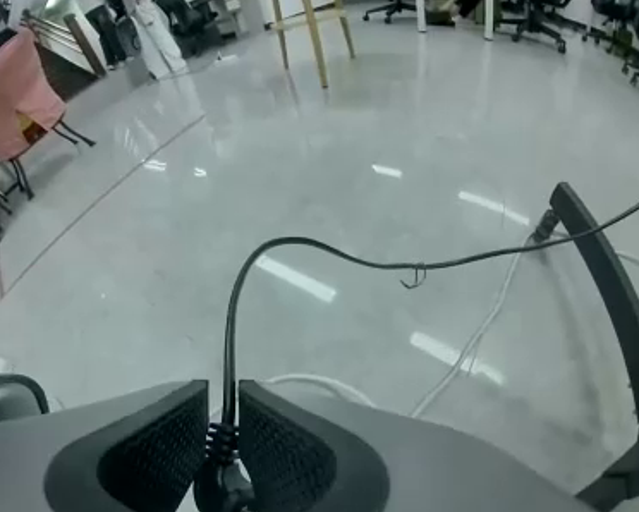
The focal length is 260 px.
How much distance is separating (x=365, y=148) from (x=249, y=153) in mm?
353

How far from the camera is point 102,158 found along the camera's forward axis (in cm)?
101.9

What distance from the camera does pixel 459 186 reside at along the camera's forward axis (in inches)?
23.89

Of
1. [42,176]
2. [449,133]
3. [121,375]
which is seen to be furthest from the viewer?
[42,176]

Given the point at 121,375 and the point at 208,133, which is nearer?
the point at 121,375

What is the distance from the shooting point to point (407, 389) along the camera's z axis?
1.202 feet

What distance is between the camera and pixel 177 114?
1.19 meters

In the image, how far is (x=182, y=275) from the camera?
0.51m

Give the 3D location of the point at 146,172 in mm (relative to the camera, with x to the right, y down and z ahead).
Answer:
(-646, -334, 820)

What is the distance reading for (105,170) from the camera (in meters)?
0.91

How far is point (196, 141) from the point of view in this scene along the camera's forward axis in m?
0.90

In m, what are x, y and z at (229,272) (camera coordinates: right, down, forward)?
(-0.180, 0.034, 0.505)

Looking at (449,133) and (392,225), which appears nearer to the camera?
(392,225)

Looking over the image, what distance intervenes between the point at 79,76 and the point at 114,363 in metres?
5.43

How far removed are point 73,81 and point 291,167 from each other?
5.23m

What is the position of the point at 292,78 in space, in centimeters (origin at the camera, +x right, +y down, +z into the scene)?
(-8.5, -92.6, 121.6)

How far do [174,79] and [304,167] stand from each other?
2.18 metres

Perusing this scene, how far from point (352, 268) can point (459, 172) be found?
0.39m

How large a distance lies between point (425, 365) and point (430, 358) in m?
0.01

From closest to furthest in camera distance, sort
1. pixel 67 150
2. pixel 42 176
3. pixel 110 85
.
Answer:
pixel 42 176 < pixel 67 150 < pixel 110 85

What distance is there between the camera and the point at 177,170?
0.78 meters

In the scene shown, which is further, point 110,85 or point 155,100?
point 110,85

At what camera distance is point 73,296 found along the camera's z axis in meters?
0.48
